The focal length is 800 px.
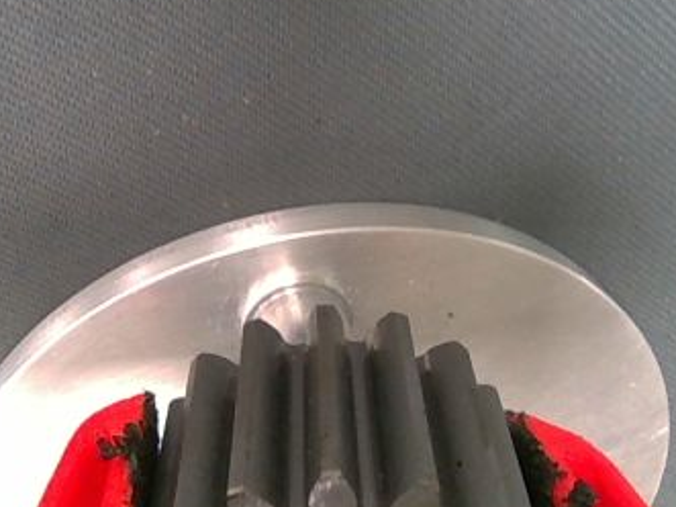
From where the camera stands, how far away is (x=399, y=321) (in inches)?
3.79

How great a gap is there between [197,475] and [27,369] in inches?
1.92

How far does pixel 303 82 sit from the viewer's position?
4.25 inches

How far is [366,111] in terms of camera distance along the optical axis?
113mm

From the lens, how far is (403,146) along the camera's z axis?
0.117 meters

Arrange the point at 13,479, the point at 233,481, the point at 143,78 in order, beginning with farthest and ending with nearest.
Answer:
1. the point at 13,479
2. the point at 143,78
3. the point at 233,481

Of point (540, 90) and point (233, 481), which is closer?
point (233, 481)

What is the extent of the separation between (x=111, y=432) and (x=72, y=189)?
40 mm

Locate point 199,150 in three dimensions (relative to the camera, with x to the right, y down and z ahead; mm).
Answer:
(-20, -14, 110)

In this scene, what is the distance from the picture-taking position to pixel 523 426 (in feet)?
0.294

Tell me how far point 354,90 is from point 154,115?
0.028 metres

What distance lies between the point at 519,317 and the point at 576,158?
0.087ft

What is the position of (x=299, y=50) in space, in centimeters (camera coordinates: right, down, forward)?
(-0.5, -2.7, 10.5)

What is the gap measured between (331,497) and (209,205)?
0.054 metres

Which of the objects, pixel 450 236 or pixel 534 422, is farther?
pixel 450 236

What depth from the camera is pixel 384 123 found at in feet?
0.376

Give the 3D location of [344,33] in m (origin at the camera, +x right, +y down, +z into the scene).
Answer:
(0.001, -0.029, 0.105)

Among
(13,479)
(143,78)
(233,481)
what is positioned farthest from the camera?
(13,479)

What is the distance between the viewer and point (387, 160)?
11.8 cm

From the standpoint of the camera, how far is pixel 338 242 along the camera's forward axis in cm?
11.5

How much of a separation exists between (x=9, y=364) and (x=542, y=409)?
0.091 meters

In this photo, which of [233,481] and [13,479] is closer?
[233,481]

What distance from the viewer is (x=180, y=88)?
10.4cm
